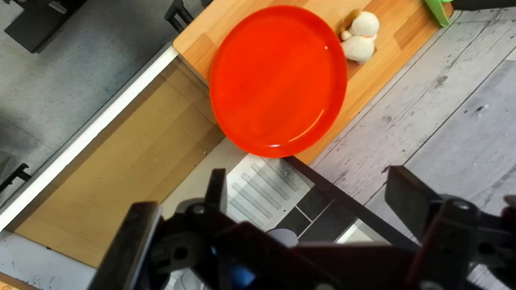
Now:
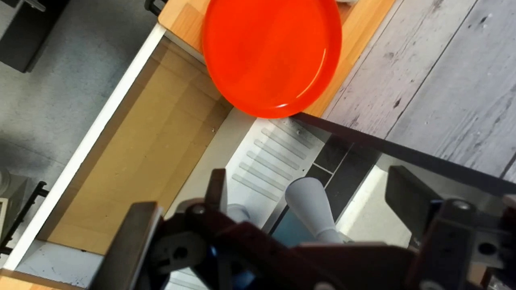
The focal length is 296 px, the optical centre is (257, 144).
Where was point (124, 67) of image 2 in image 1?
[132, 68]
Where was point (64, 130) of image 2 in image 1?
[59, 115]
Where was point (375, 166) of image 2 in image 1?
[353, 225]
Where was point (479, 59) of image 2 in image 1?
[468, 146]
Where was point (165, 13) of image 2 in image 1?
[181, 39]
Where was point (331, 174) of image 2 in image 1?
[310, 221]
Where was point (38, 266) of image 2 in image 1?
out of view
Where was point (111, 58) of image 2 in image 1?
[122, 55]
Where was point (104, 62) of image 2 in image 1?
[114, 58]
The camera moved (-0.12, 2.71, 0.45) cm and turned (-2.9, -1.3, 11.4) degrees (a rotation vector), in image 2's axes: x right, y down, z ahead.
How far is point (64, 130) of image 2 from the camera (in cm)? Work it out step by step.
Match in image 1: (59, 115)
Lens distortion: small
Corrected for the turn = (59, 115) rotated by (2.9, 1.3, -11.4) degrees = (65, 139)
Disparity in y = 139 − 130 = 9 px, too small to triangulate
Depth by eye ≈ 81.9 cm
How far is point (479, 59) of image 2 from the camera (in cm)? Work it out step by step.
Match in image 1: (468, 146)
Lens distortion: small
Corrected for the turn = (468, 146) rotated by (2.9, 1.3, -11.4) degrees = (474, 88)
Disparity in y = 88 − 59 = 29 px
Pixels from centre = 88 − 144 = -56 px
Depth = (focal length × move down − pixels from centre × move ahead) / disparity = (296 × 2.71 − (-56) × 0.45) / 29 = (802.16 − (-25.2)) / 29 = 827.36 / 29 = 28.5 cm
